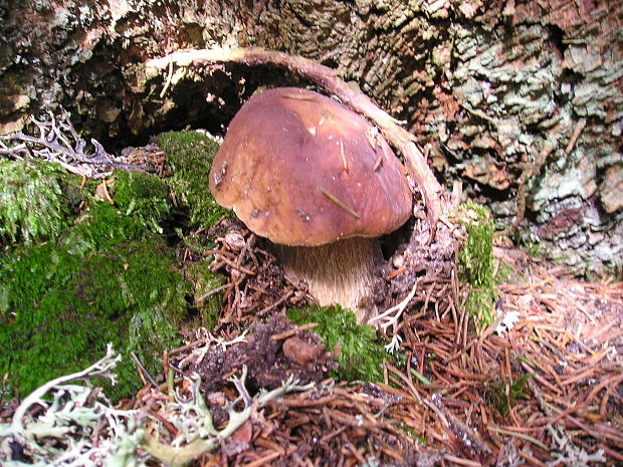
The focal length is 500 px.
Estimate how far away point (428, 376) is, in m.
0.194
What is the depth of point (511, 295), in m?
0.230
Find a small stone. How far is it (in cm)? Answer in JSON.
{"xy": [300, 351], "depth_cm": 17.6}
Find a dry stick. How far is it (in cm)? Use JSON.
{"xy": [329, 87], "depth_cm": 24.2}
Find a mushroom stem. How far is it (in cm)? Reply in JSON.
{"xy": [336, 271], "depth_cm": 21.5}
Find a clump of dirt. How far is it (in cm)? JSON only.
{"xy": [267, 358], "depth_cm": 17.6}
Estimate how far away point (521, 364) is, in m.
0.198
